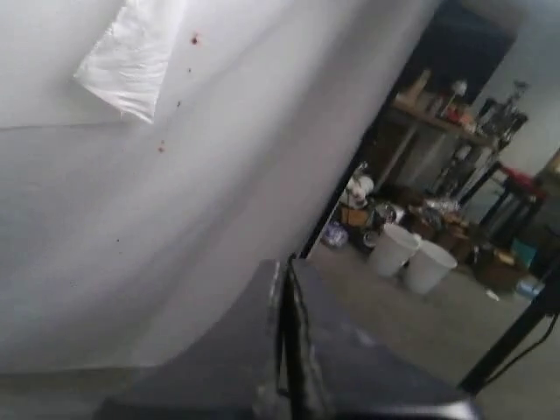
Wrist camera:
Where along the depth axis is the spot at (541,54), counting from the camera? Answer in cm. 301 centimeters.
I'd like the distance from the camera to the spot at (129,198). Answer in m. 0.99 meters.
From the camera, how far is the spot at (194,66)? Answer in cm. 89 centimeters.
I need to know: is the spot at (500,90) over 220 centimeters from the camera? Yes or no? Yes.
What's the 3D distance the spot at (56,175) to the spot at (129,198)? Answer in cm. 15 centimeters.
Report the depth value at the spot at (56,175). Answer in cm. 92 centimeters.
